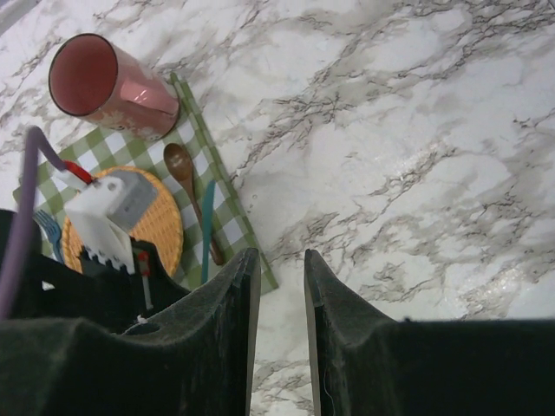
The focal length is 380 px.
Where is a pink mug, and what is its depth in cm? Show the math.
Location: (107, 90)
Edges: (92, 122), (135, 59)
Apparent size = √((135 − 92)² + (122 − 59)²) = 76 px
Physical size ≈ 7.9 cm
Depth = focal length × physical size / apparent size = 380 × 7.9 / 76 = 39.5 cm
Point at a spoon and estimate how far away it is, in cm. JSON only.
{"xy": [178, 160], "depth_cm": 46.3}
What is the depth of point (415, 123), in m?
0.41
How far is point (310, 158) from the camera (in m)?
0.44
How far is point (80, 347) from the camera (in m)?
0.03
